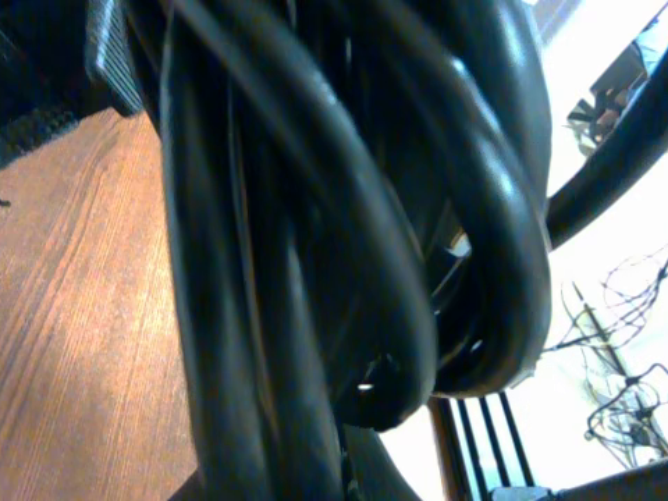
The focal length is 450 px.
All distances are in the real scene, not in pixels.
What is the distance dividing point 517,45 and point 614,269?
66.94 inches

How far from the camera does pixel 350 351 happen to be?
7.3 cm

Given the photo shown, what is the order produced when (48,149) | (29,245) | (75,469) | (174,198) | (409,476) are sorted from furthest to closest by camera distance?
(48,149) → (29,245) → (409,476) → (75,469) → (174,198)

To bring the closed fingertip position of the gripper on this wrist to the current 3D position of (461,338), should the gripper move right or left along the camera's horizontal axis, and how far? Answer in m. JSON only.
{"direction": "right", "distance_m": 0.028}

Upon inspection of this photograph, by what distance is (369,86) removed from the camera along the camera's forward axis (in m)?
0.061

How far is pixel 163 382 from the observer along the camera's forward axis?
1.136 feet

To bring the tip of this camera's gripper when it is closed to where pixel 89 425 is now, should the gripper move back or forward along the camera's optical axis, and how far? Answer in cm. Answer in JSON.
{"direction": "forward", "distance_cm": 22.0}

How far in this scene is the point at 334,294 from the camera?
0.220ft

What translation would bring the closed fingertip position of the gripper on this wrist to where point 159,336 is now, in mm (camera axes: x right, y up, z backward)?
(-139, -38, -274)

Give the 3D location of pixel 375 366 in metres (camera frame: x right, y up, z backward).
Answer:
(0.007, -0.019, -0.075)

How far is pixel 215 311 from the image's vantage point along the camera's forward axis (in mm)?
58

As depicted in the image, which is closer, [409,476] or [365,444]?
[365,444]

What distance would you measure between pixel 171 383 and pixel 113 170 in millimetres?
249

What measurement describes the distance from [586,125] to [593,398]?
1.627 m

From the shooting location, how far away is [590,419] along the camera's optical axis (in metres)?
1.336

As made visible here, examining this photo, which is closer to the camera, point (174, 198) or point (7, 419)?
point (174, 198)

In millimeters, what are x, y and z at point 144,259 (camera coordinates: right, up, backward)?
(-176, -8, -409)

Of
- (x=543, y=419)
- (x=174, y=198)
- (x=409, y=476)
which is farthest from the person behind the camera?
(x=543, y=419)

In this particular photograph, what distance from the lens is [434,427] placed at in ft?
1.237

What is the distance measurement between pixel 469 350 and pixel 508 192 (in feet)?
0.097

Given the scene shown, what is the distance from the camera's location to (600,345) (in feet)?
4.947

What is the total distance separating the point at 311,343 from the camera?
0.064m

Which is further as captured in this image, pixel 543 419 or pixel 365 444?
pixel 543 419

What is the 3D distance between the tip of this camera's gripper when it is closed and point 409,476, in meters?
0.296

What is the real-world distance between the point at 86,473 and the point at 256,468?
1.015 feet

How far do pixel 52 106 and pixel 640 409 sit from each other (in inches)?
65.20

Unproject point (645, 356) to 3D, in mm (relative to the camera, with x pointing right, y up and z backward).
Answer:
(940, -323, -1411)
